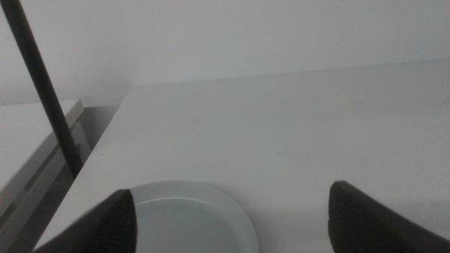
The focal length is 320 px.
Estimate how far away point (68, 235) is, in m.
0.083
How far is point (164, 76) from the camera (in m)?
0.621
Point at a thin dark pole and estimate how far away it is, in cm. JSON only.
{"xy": [46, 91], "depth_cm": 38.3}
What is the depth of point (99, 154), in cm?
44.5
